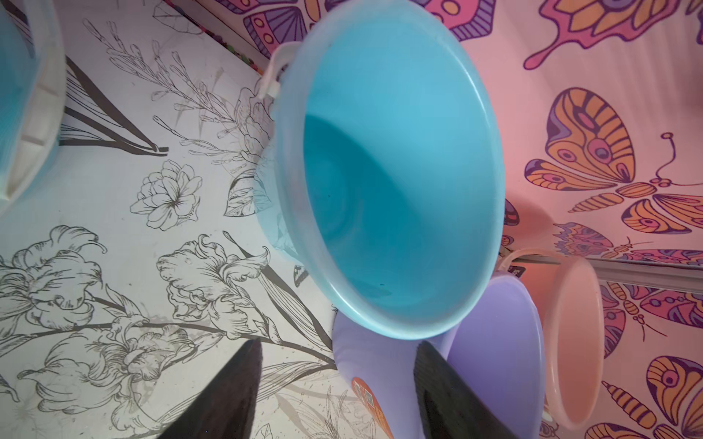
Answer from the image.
(1) Should the jaws be shifted right to match up with the bucket near [396, 90]? (Y/N)
Solution: Y
(2) The bucket near [396, 90]: how far above or below the gripper axis, as the wrist camera sees it?
Solution: up 8.3 centimeters
(3) fingertips to the bucket near [396, 90], forward component along the gripper's axis only?
Solution: 16.4 centimeters
